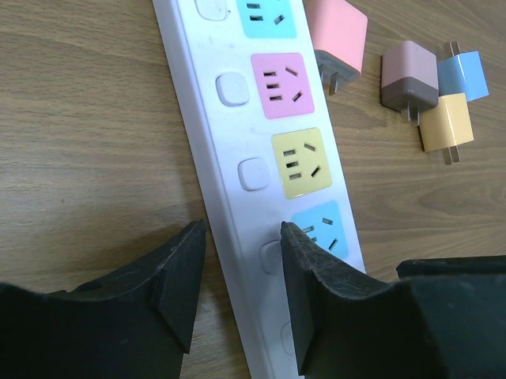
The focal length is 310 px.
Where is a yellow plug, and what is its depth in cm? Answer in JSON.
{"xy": [445, 125], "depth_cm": 24.8}
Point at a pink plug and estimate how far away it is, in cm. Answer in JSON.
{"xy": [337, 25], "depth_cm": 19.2}
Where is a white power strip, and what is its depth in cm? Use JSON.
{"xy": [241, 98], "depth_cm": 14.9}
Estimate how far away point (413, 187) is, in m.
0.26
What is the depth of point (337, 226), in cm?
17.4
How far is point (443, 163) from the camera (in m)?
0.28
